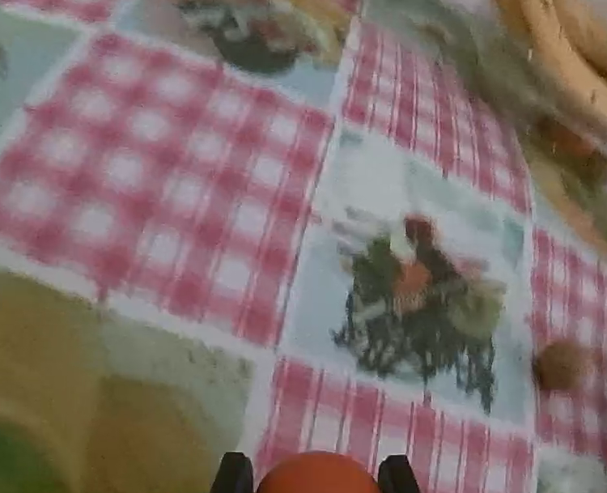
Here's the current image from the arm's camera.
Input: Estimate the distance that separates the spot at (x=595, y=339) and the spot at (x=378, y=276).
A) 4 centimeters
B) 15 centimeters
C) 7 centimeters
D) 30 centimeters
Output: B
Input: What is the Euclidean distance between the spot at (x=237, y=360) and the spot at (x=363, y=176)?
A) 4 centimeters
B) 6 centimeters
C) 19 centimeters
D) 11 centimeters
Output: D
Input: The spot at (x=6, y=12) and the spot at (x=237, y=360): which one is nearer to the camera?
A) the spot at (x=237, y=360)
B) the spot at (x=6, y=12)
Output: A
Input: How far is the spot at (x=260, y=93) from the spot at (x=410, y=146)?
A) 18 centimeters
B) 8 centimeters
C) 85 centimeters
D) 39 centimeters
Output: B
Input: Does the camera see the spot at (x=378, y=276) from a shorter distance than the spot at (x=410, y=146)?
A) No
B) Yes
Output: B
